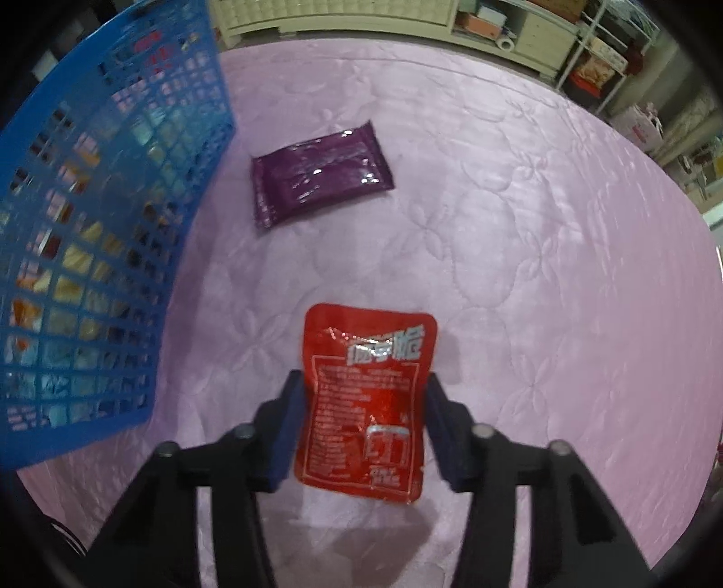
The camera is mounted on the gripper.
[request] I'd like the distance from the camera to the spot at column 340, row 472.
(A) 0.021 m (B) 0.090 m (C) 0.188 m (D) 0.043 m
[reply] B
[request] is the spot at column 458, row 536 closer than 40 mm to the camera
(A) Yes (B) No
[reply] B
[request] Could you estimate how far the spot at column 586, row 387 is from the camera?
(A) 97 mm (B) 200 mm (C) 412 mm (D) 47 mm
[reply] A
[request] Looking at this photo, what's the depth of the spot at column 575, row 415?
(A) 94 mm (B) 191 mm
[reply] A
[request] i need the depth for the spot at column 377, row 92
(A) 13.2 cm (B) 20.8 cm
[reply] A
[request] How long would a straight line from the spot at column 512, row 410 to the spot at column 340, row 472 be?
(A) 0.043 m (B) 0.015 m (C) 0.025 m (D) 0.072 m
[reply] D
